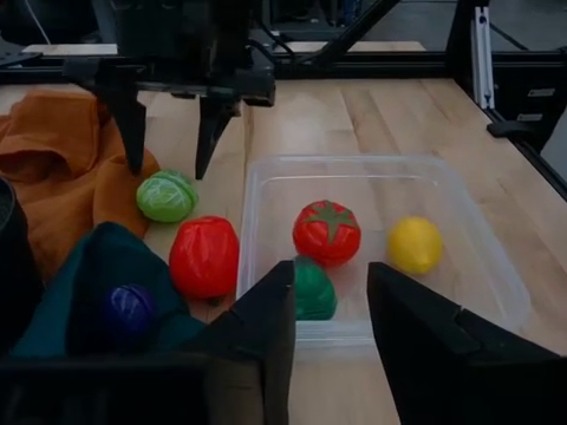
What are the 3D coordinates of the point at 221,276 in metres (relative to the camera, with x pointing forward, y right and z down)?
(0.274, -0.044, 0.046)

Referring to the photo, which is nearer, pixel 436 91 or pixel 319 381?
pixel 319 381

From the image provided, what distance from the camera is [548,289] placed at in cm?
30.0

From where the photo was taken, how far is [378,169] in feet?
1.230

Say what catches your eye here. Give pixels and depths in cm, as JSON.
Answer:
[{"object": "lemon", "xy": [416, 243], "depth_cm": 28.8}, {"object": "tomato", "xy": [326, 230], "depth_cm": 28.5}]

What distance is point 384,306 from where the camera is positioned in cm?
9.0

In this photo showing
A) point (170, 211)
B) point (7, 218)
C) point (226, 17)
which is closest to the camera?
point (7, 218)

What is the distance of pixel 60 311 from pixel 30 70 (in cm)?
56.3

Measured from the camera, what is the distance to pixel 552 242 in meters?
0.340

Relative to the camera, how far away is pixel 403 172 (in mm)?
368

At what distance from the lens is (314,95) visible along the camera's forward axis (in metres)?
0.580

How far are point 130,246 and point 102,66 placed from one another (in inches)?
6.22

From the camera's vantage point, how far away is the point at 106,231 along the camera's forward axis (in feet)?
0.950

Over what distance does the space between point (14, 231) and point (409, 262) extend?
263mm

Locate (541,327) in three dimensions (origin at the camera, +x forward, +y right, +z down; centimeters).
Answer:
(27.4, 19.2, 8.6)

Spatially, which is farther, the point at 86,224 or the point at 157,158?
the point at 157,158

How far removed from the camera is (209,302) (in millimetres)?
295

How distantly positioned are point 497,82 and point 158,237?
1.970ft
